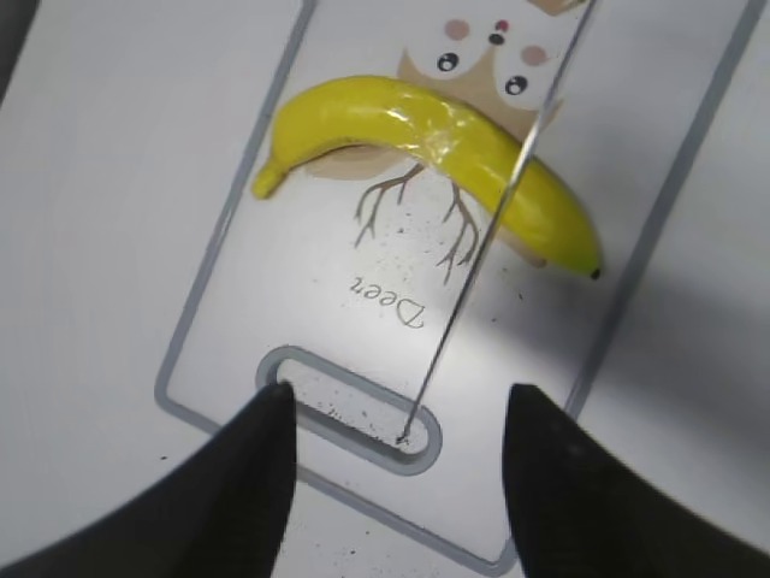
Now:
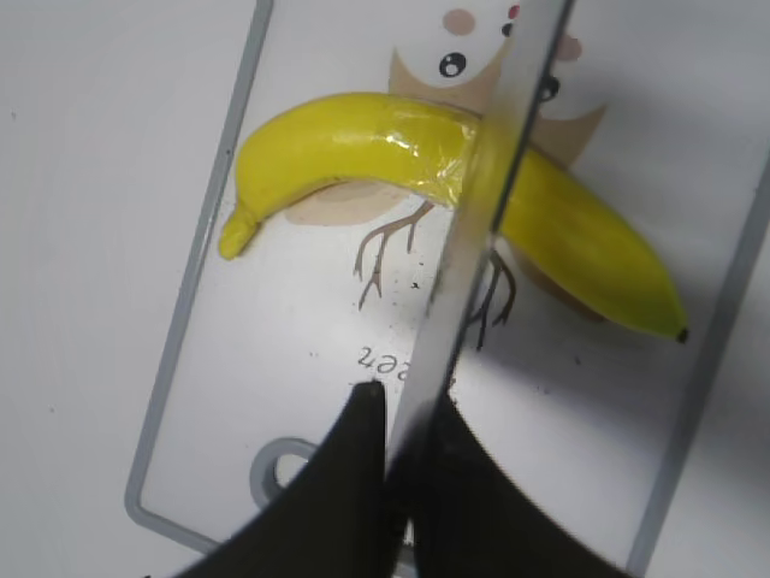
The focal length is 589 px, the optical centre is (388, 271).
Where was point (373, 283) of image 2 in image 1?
[368, 227]
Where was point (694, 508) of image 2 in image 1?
[602, 423]
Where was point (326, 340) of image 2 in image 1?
[328, 269]
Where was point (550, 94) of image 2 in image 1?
[519, 90]
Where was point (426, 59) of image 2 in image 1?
[428, 56]
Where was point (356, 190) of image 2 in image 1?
[363, 153]
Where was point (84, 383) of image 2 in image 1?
[132, 291]
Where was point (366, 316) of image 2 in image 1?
[360, 252]
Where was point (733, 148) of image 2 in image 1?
[653, 144]
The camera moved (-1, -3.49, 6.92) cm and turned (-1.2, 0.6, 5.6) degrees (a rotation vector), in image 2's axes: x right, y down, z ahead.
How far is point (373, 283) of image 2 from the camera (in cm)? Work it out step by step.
Match in image 1: (368, 227)
Lens distortion: small
Without the rotation = (368, 227) rotated by (1.2, -0.6, -5.6) degrees = (357, 217)
Parallax in y = 217 - 283 = -66 px
Pixels from centre = 217 - 271 = -54 px
Depth = (focal length * move down - pixels from centre * move ahead) / parallax = (589 * (-3.49) - (-54) * 6.92) / (-66) = (-2055.61 - (-373.68)) / (-66) = -1681.93 / (-66) = 25.5 cm
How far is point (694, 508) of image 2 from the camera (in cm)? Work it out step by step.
Match in image 1: (602, 423)
Lens distortion: small
Without the rotation = (602, 423) rotated by (1.2, -0.6, -5.6) degrees = (607, 388)
Parallax in y = 388 - 508 = -120 px
Pixels from centre = 388 - 271 = 117 px
Depth = (focal length * move down - pixels from centre * move ahead) / parallax = (589 * (-3.49) - 117 * 6.92) / (-120) = (-2055.61 - 809.64) / (-120) = -2865.25 / (-120) = 23.9 cm
